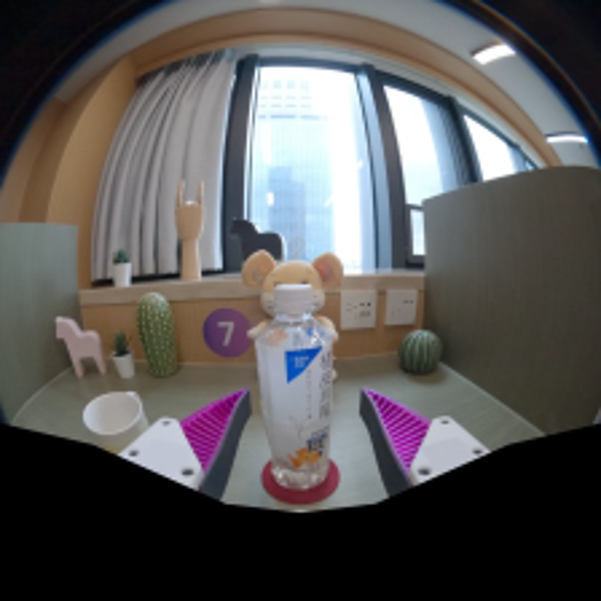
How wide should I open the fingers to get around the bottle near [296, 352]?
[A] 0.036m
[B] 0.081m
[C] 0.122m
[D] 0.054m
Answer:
[D] 0.054m
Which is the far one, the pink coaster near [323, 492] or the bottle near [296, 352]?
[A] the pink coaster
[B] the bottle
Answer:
[A] the pink coaster
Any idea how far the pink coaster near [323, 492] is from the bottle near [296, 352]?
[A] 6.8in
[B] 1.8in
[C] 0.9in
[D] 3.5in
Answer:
[A] 6.8in
